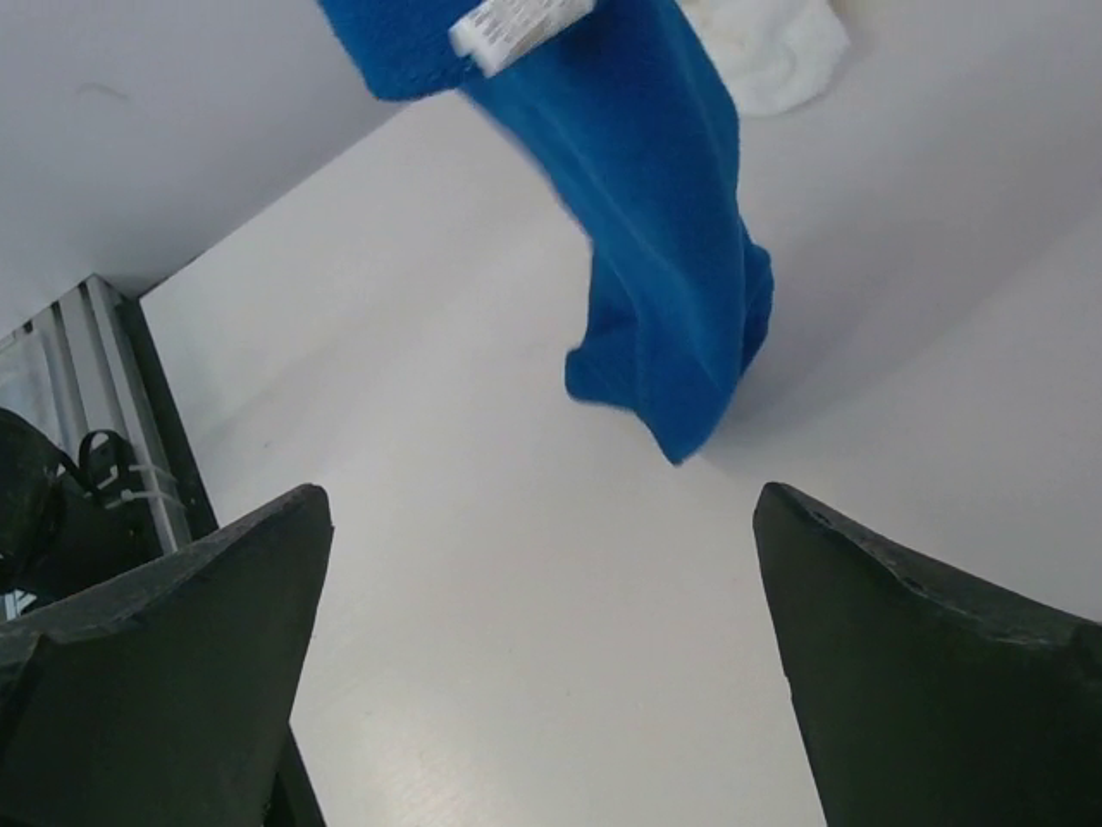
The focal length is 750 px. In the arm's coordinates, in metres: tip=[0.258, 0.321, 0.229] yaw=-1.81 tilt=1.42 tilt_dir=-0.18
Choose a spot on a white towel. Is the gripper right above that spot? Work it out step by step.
White towel: pixel (773, 42)
Where the gripper would land: (739, 676)
Error right in the picture: about 0.075 m
Error up in the picture: about 0.385 m
Picture right, in the arm's axes = (cos(yaw), sin(yaw)) = (cos(-1.81), sin(-1.81)) = (-0.237, -0.972)
Picture up, in the arm's axes = (-sin(yaw), cos(yaw)) = (0.972, -0.237)
Move = error right * picture right + error up * picture up = 0.075 * (-0.237, -0.972) + 0.385 * (0.972, -0.237) = (0.356, -0.164) m
New position = tip + move = (0.258, 0.321) + (0.356, -0.164) = (0.614, 0.157) m
Length of the move = sqrt(0.356^2 + (-0.164)^2) = 0.392 m
Lined up (within 0.02 m)? 0.392 >= 0.02, so no
